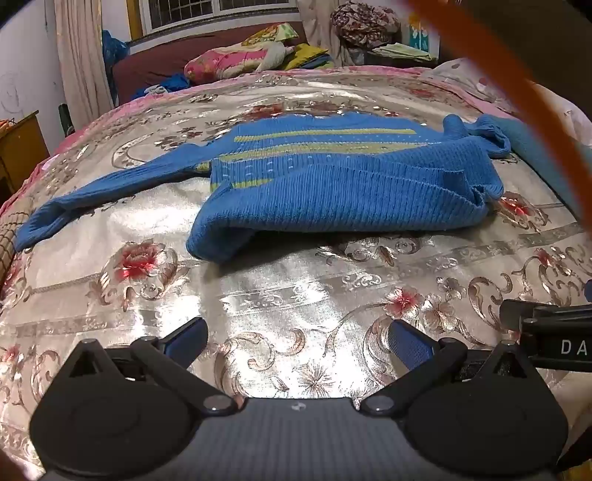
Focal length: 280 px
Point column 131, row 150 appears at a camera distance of 419 millimeters.
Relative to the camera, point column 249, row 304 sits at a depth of 188 millimeters.
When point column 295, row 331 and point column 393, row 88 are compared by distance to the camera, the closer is point column 295, row 331.
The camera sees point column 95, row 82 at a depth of 1395 millimeters.
